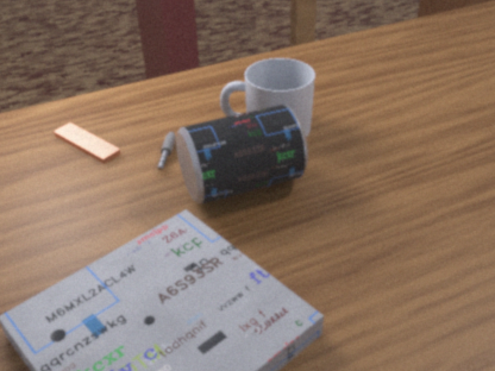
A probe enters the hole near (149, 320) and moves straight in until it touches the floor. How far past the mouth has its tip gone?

0.8 centimeters

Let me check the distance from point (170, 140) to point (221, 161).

12.9 centimeters

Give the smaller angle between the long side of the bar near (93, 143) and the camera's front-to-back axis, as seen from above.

50 deg

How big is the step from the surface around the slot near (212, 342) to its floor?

1.2 centimeters

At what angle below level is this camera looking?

38 deg

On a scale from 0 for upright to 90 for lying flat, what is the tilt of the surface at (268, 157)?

22 deg

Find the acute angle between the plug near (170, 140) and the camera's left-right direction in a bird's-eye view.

85 deg

